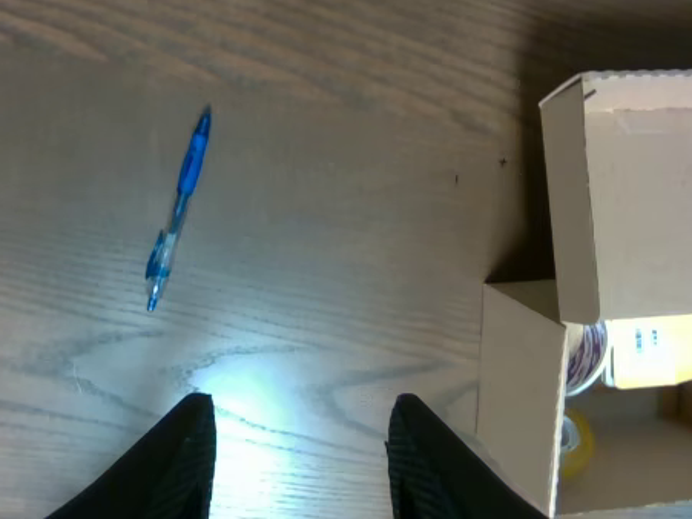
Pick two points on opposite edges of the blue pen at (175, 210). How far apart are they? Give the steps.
Actual span ~ 14.7 cm
Edge pixels: (147, 308), (205, 108)
Apparent span = sqrt((205 - 147)**2 + (308 - 108)**2) = 208 px
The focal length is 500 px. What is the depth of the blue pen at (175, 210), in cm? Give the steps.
Depth = focal length * actual span / apparent span = 500 * 14.7 / 208 = 35.3 cm
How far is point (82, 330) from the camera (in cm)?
35.7
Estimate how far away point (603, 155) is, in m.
0.312
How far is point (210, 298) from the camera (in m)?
0.365
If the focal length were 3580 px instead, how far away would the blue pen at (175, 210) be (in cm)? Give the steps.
Depth = focal length * actual span / apparent span = 3580 * 14.7 / 208 = 253.0 cm
